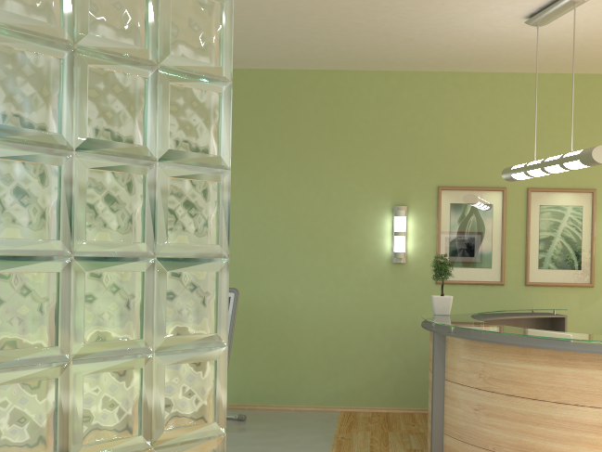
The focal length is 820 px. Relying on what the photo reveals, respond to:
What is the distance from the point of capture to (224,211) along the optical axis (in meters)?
1.88

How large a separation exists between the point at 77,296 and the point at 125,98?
41 cm

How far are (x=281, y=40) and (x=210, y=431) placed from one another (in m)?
5.96

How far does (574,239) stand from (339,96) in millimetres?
2818

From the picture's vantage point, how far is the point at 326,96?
8.50 meters

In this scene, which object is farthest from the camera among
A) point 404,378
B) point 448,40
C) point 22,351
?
point 404,378

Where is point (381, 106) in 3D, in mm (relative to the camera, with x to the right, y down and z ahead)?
(828, -1222, 8450)

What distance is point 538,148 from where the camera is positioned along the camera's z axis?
8291 mm

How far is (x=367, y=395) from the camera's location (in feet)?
27.4

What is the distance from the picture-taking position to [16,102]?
59.8 inches

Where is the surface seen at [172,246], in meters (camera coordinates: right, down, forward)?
(-0.27, 0.04, 1.78)

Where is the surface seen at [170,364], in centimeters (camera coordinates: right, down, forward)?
(-28, 30, 177)

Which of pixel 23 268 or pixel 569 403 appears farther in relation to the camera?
pixel 569 403

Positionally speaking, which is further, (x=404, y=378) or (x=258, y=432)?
(x=404, y=378)

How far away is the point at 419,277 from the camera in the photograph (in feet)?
27.4

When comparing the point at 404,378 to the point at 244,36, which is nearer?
the point at 244,36

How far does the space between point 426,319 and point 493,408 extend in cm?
103

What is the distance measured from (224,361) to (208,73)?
64 centimetres

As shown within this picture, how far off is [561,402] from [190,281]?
3.71 m

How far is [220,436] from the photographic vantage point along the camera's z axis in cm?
186

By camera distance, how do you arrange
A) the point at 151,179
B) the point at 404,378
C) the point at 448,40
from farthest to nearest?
1. the point at 404,378
2. the point at 448,40
3. the point at 151,179

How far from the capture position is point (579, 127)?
8.26 metres

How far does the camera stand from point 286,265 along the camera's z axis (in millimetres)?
8481
